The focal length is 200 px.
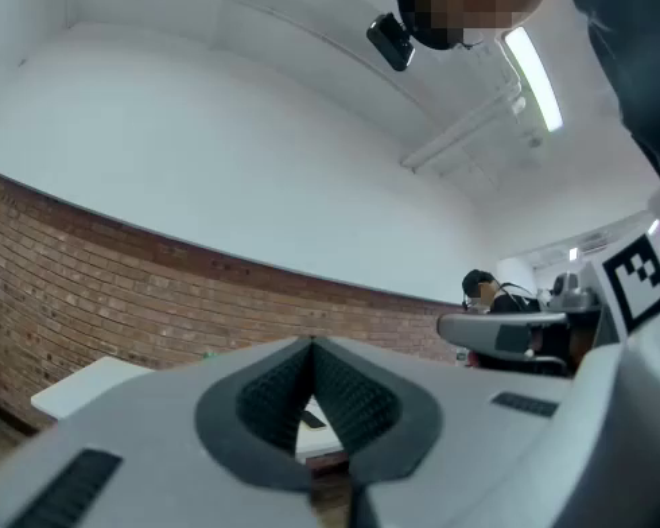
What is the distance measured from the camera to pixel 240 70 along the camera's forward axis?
1117mm

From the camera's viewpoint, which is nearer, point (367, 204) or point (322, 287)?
point (322, 287)

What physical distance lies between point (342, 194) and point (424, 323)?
1431 mm

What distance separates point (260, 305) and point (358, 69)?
2065mm

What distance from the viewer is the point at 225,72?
1.047 meters

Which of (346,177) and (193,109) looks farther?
(346,177)

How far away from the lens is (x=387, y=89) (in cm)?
148.4

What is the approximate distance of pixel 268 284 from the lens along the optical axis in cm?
117.7

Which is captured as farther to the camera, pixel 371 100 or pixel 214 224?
pixel 371 100

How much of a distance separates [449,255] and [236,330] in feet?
7.012

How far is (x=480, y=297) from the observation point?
3.779 ft

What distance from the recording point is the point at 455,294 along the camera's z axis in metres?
2.016

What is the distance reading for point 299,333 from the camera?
48.41 inches

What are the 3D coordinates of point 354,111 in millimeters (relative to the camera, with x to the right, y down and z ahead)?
(280, -1545, 1728)

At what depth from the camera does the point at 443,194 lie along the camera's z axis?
2337mm

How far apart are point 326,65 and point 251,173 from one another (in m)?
1.292

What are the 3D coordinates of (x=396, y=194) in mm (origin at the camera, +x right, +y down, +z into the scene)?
(629, -634, 1784)

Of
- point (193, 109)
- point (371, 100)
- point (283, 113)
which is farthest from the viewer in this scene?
point (371, 100)

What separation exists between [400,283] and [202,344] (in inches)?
54.72

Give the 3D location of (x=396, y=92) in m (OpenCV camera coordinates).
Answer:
(0.673, -1.609, 1.501)

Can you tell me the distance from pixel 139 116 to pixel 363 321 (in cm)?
203.0

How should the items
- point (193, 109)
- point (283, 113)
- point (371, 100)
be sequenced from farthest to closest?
point (371, 100) → point (283, 113) → point (193, 109)

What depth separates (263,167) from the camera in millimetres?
1124
